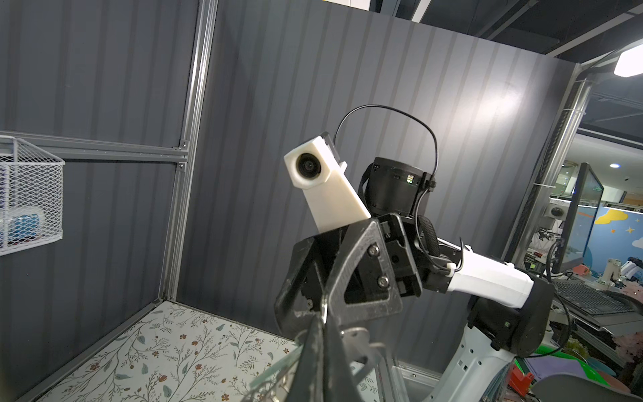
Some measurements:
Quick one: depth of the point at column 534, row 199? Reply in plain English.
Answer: The distance between the lens and the point at column 534, row 199 is 24 in.
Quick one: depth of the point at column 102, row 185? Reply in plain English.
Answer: The distance between the lens and the point at column 102, row 185 is 19 in.
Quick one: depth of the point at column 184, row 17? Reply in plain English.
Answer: The distance between the lens and the point at column 184, row 17 is 23 in.
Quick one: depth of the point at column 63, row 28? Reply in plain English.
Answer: The distance between the lens and the point at column 63, row 28 is 14 in.
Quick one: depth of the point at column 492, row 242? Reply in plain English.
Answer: The distance between the lens and the point at column 492, row 242 is 26 in.
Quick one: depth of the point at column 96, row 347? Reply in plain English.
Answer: The distance between the lens and the point at column 96, row 347 is 21 in.
